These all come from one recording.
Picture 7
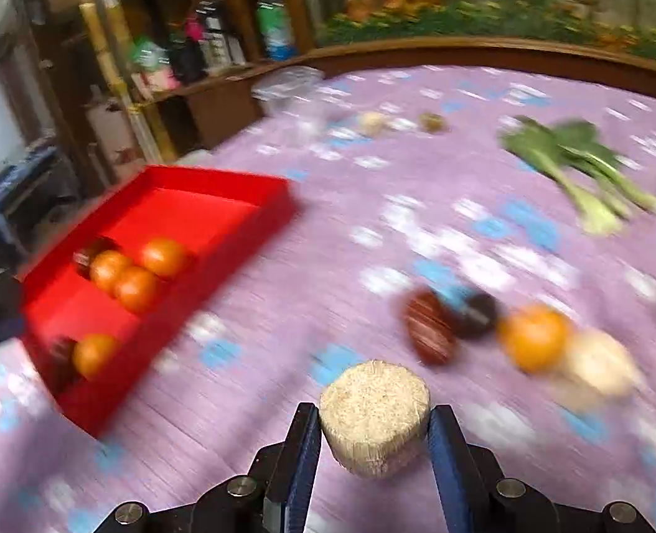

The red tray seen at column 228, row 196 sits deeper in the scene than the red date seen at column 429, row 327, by 19 cm.
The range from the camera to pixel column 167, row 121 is 198 cm.
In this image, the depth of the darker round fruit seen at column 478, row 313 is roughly 17 cm.
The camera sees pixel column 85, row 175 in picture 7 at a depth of 314 cm.
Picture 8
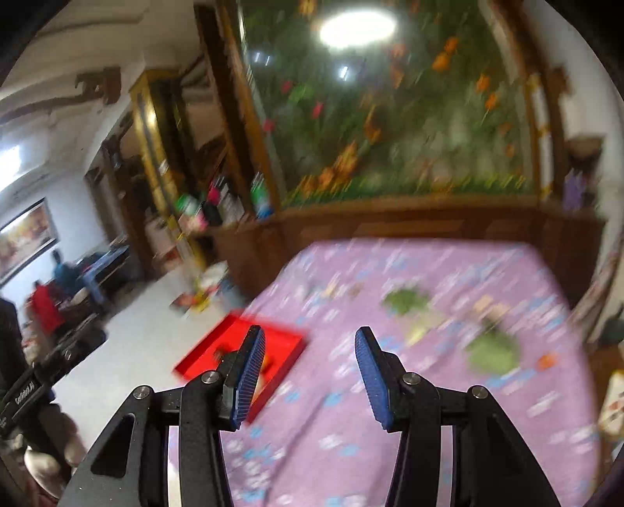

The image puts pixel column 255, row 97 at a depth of 134 cm.
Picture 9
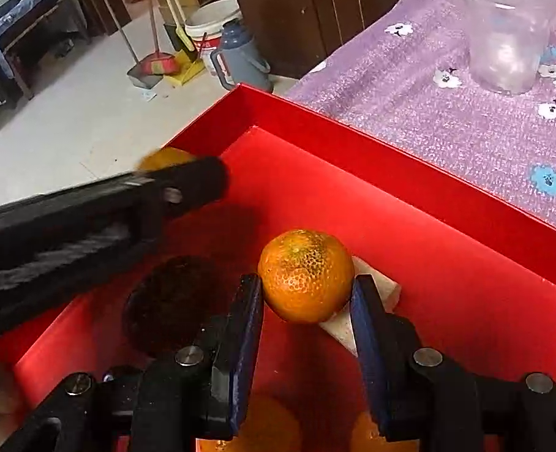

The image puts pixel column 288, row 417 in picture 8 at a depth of 36 cm.
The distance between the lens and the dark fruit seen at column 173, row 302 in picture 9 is 16 cm.
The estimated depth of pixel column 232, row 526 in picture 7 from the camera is 6 cm.
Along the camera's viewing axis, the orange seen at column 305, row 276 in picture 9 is 11 cm out.
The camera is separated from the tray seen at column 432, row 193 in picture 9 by 16 cm.
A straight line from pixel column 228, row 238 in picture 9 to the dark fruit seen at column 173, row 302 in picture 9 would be 5 cm long.
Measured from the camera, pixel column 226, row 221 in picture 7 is 34 cm away.
